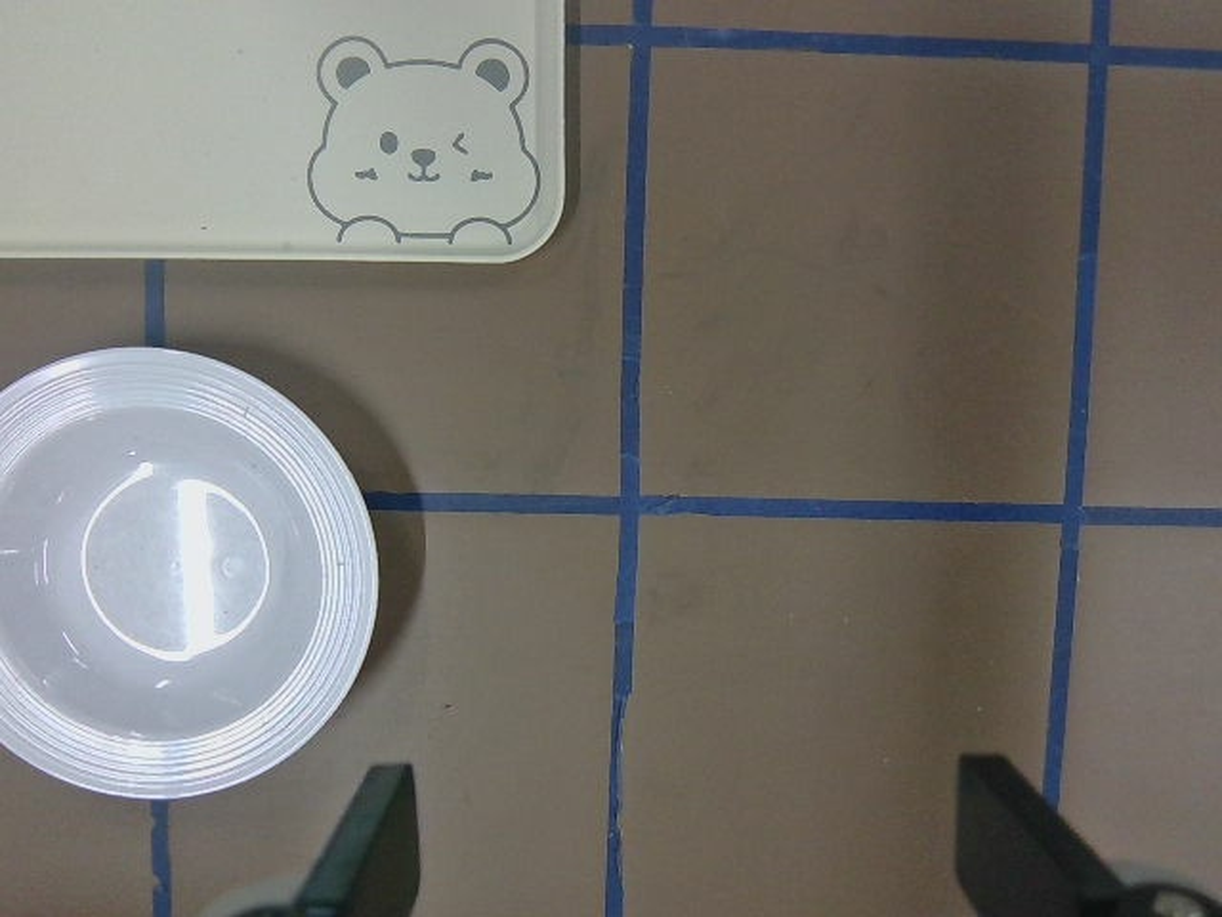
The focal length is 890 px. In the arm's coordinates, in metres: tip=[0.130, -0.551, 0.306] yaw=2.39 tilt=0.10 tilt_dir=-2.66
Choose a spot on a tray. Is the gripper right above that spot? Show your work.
Tray: at (218, 128)
Where the gripper would land: (621, 557)
Error right in the image: about -0.198 m
Error up in the image: about 0.221 m
Image right, in the arm's axes = (cos(yaw), sin(yaw)) = (cos(2.39), sin(2.39)) = (-0.731, 0.683)
Image up, in the arm's axes = (-sin(yaw), cos(yaw)) = (-0.683, -0.731)
Move = error right * image right + error up * image up = -0.198 * (-0.731, 0.683) + 0.221 * (-0.683, -0.731) = (-0.006, -0.297) m
New position = tip + move = (0.130, -0.551) + (-0.006, -0.297) = (0.124, -0.848) m
Length of the move = sqrt((-0.006)^2 + (-0.297)^2) = 0.297 m
Lined up (within 0.02 m)? 0.297 >= 0.02, so no
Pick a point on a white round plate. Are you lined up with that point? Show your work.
White round plate: at (188, 554)
Where the gripper would land: (621, 557)
Error right in the image: about -0.225 m
Error up in the image: about 0.007 m
Image right, in the arm's axes = (cos(yaw), sin(yaw)) = (cos(2.39), sin(2.39)) = (-0.731, 0.683)
Image up, in the arm's axes = (-sin(yaw), cos(yaw)) = (-0.683, -0.731)
Move = error right * image right + error up * image up = -0.225 * (-0.731, 0.683) + 0.007 * (-0.683, -0.731) = (0.160, -0.159) m
New position = tip + move = (0.130, -0.551) + (0.160, -0.159) = (0.290, -0.710) m
Length of the move = sqrt(0.160^2 + (-0.159)^2) = 0.226 m
Lined up (within 0.02 m)? 0.226 >= 0.02, so no
